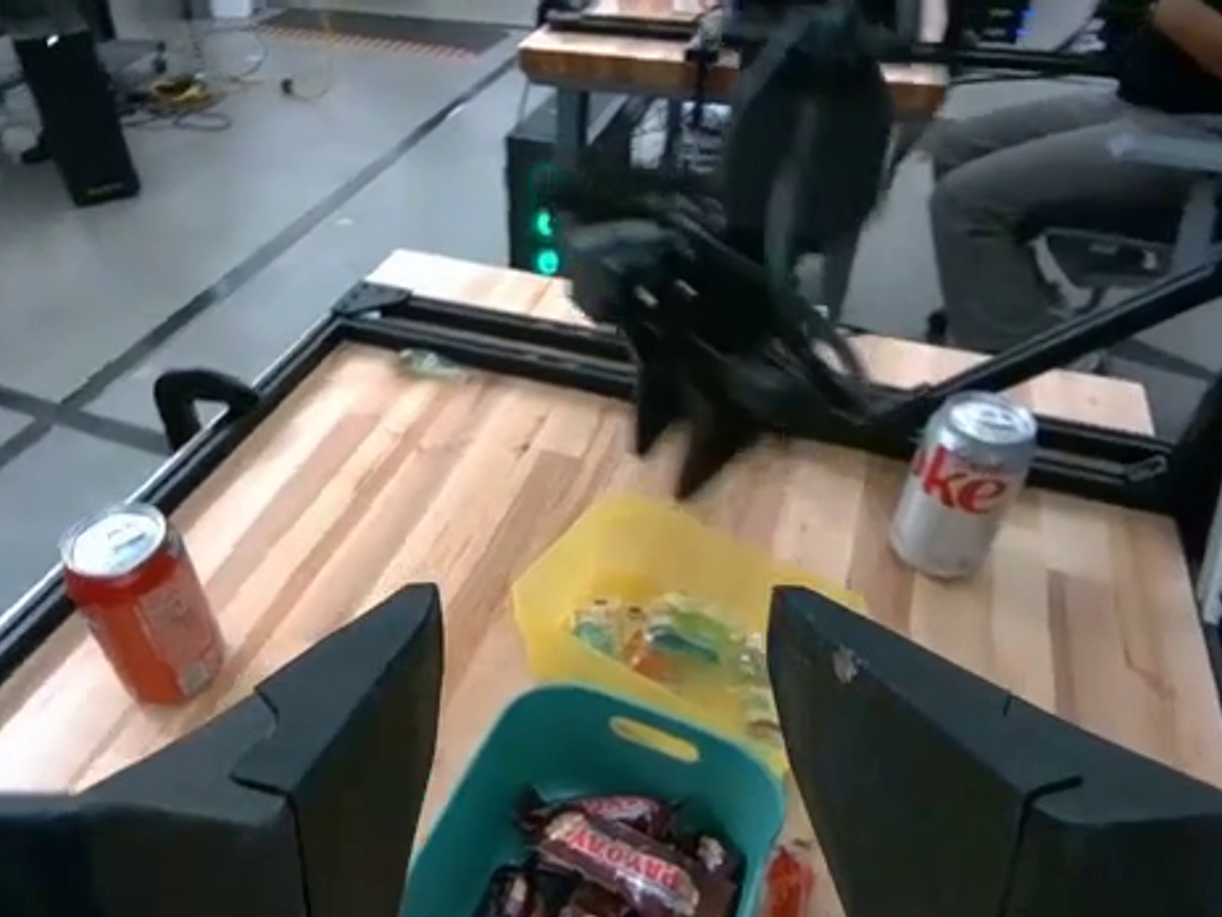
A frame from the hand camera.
(1) Would the silver can at [973, 457] appear on the right or left if this photo were shown mirrored?
Solution: left
(2) If I tell you to grab whichever is farther right in the image, which do you take, the silver can at [973, 457] or the red can at [130, 578]?
Solution: the silver can
